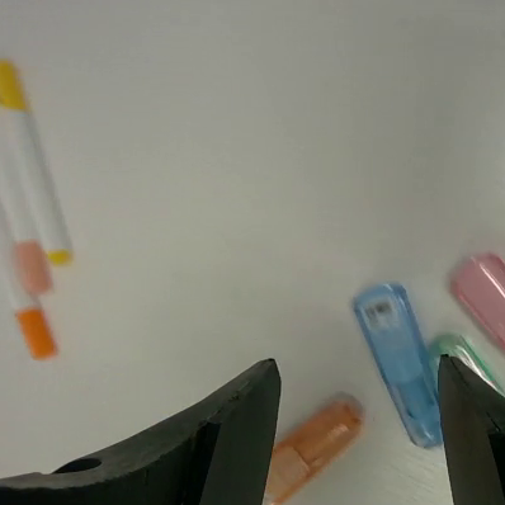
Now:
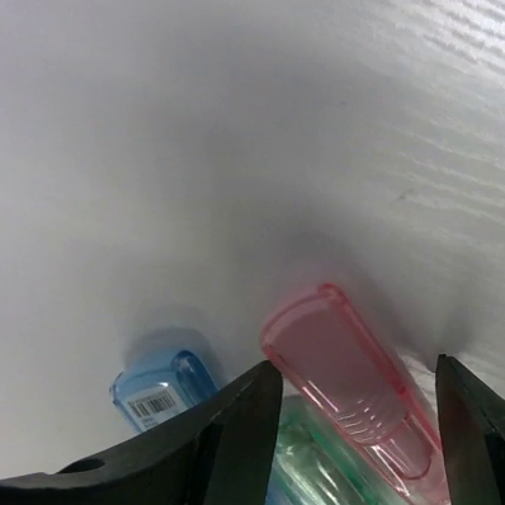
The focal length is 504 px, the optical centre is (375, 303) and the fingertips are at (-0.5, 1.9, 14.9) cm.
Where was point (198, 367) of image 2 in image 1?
[405, 292]
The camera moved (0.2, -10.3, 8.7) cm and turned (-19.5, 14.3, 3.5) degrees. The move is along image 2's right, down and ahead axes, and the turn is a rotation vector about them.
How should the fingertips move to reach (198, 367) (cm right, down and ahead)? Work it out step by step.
In image 1: (405, 292)
Lens distortion: small
With the camera's turn undone = (405, 292) rotated by (19.5, -14.3, -3.5) degrees = (268, 111)
Shift in y = 111 - 367 = -256 px
Pixels from centre = 111 - 303 = -192 px
Depth = (focal length * move down - pixels from centre * move ahead) / shift = (504 * (-10.3) - (-192) * 8.7) / (-256) = (-5191.2 - (-1670.4)) / (-256) = -3520.8 / (-256) = 13.8 cm
Right of the camera = (x - centre x) * depth / focal length = (198 - 375) * 13.8 / 504 = -4.8 cm
Down from the camera = (y - centre y) * depth / focal length = (367 - 303) * 13.8 / 504 = 1.8 cm
Offset = (right, down, depth) - fingertips = (-4.8, 1.8, 13.8) - (-0.5, 1.9, 14.9) = (-4.3, -0.1, -1.1) cm
Is that point where the fingertips would close? maybe
